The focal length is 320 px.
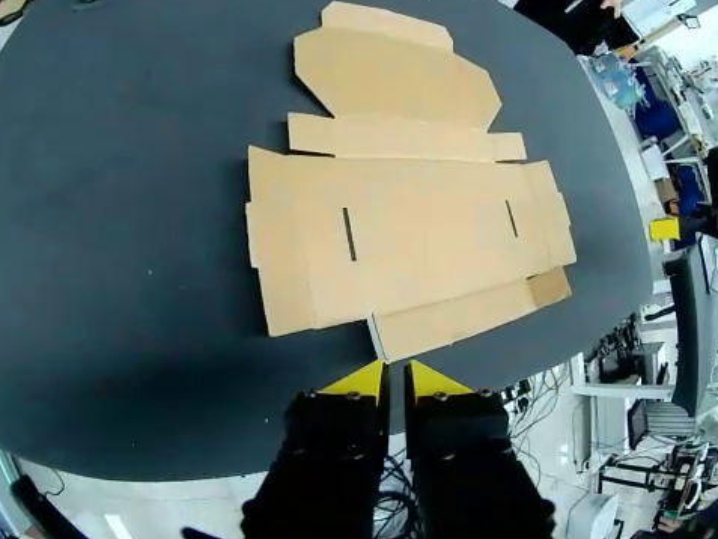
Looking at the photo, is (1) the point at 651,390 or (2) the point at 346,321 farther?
(1) the point at 651,390

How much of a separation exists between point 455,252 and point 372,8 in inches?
12.30

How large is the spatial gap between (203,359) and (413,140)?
0.873ft

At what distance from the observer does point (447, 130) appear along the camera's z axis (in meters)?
0.31

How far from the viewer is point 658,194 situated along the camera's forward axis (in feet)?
7.96

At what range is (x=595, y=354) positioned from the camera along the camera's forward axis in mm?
1330

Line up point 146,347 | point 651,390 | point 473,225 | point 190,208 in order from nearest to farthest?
point 146,347, point 190,208, point 473,225, point 651,390

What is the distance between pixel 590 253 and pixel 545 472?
4.992ft

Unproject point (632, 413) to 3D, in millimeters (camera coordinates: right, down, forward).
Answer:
(1358, 791, 1047)

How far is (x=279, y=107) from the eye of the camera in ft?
0.82

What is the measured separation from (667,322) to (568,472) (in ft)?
3.94

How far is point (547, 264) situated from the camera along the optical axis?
327 millimetres

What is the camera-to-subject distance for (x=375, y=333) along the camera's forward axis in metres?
0.24

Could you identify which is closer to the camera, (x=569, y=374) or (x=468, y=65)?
(x=468, y=65)

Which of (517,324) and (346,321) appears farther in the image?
(517,324)

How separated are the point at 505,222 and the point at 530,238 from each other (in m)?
0.04

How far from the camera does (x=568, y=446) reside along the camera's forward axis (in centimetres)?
128.3

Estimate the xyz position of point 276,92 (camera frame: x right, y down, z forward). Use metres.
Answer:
(-0.080, -0.158, 0.250)

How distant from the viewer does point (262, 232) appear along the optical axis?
20.5 centimetres

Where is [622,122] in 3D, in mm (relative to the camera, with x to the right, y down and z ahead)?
(2911, -1622, 2353)

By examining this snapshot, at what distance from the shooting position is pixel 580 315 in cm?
34.5

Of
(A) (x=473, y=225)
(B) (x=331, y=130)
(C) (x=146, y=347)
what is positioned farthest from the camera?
(A) (x=473, y=225)

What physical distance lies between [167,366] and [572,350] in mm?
433
